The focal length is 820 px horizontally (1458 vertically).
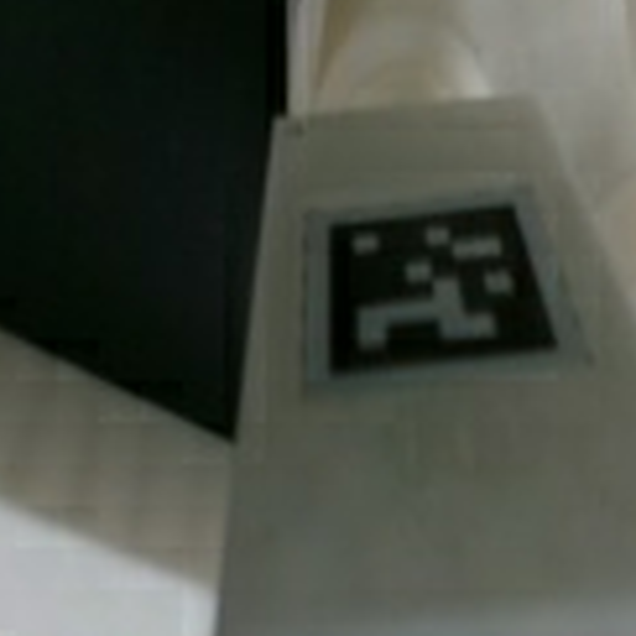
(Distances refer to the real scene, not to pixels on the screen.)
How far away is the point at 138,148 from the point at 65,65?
15 millimetres

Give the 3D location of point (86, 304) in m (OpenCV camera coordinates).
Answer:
(-0.045, -0.001, 0.167)

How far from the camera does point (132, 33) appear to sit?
0.154 m

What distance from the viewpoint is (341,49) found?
0.139 metres

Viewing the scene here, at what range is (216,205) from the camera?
6.41 inches

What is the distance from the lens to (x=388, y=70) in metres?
0.138

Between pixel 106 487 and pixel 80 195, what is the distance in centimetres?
3.2

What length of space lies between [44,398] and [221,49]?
1.98 inches

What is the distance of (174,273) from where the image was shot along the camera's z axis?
0.166m

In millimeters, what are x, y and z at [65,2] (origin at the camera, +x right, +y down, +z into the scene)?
(-44, -31, 152)

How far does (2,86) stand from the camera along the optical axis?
0.510 feet

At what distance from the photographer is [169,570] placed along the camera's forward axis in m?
0.150

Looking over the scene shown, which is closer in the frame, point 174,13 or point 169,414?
point 174,13

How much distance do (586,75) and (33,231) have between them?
0.346 feet

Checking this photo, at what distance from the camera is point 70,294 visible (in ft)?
0.546

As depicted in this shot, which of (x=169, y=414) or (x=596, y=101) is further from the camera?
(x=169, y=414)

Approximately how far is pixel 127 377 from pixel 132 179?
0.024m

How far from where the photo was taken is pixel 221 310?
0.168m

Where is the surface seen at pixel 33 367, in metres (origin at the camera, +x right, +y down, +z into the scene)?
(-0.055, 0.006, 0.166)
